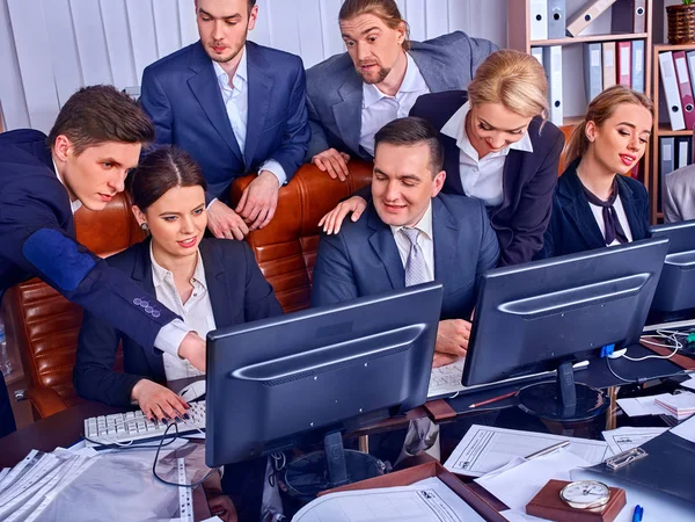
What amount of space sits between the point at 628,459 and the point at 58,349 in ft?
5.33

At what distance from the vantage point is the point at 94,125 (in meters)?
1.74

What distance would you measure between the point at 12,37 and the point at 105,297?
1.98 m

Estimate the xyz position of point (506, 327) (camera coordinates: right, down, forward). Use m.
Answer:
(0.32, 0.13, 1.54)

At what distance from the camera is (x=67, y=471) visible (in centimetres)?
146

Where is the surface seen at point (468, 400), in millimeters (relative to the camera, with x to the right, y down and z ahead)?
(269, 311, 1716)

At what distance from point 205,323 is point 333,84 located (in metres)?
1.10

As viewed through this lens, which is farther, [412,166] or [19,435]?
[412,166]

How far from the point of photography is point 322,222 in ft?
7.29

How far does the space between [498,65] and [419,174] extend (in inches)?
14.9

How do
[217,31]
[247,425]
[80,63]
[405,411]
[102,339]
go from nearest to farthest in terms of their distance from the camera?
[247,425], [405,411], [102,339], [217,31], [80,63]

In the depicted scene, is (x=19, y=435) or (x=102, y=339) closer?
(x=19, y=435)

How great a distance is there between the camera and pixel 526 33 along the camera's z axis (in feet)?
12.6

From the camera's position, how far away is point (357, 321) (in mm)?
1310

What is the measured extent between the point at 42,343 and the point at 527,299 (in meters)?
1.45

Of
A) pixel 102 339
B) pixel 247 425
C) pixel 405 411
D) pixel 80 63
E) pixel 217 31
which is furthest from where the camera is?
pixel 80 63

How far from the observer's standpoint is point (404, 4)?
12.8 ft

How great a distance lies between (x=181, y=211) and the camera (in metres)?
2.08

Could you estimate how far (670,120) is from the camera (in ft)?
13.6

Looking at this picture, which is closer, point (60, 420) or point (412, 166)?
point (60, 420)

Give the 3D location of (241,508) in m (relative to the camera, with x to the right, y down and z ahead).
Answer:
(-0.18, 0.43, 1.34)

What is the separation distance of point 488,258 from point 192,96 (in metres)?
1.11

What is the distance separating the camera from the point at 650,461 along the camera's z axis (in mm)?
1375
